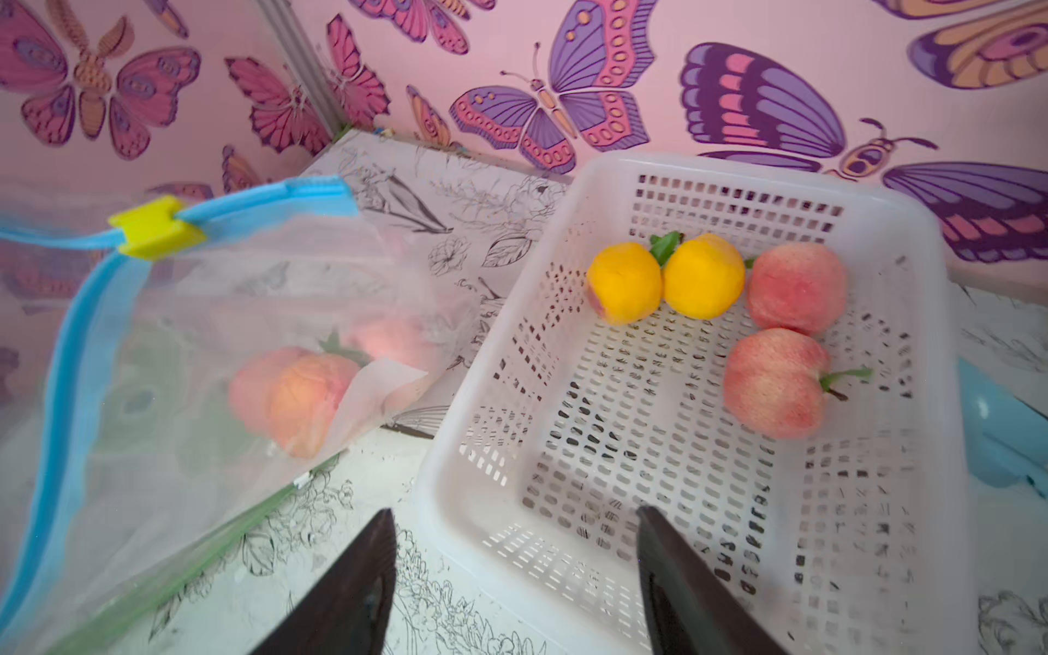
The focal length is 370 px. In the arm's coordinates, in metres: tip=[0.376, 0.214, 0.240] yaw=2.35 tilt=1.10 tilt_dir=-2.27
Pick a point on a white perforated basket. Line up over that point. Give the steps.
White perforated basket: at (587, 426)
Spot straight below the gripper: (560, 573)
Error right in the picture ≈ 0.024 m
Error up in the picture ≈ 0.107 m
Picture right, in the arm's axes = (cos(yaw), sin(yaw)) = (cos(2.35), sin(2.35)) = (-0.703, 0.711)
Picture up, in the arm's axes = (-sin(yaw), cos(yaw)) = (-0.711, -0.703)
Move = error right · picture right + error up · picture up = 0.024 · (-0.703, 0.711) + 0.107 · (-0.711, -0.703) = (-0.093, -0.058) m
Target = tip + move = (0.376, 0.214) + (-0.093, -0.058) = (0.283, 0.156) m
Distance to move = √((-0.093)² + (-0.058)²) = 0.110 m
Lined up before the move (within 0.02 m)? 0.110 ≥ 0.02, so no
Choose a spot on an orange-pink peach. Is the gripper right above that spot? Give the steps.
Orange-pink peach: at (798, 280)
Spot straight below the gripper: (560, 573)
Error right in the picture ≈ 0.197 m
Error up in the picture ≈ 0.182 m
Picture right, in the arm's axes = (cos(yaw), sin(yaw)) = (cos(2.35), sin(2.35)) = (-0.703, 0.711)
Picture up, in the arm's axes = (-sin(yaw), cos(yaw)) = (-0.711, -0.703)
Move = error right · picture right + error up · picture up = 0.197 · (-0.703, 0.711) + 0.182 · (-0.711, -0.703) = (-0.268, 0.012) m
Target = tip + move = (0.376, 0.214) + (-0.268, 0.012) = (0.108, 0.226) m
Distance to move = √((-0.268)² + 0.012²) = 0.268 m
Lined up (within 0.02 m)? 0.268 ≥ 0.02, so no
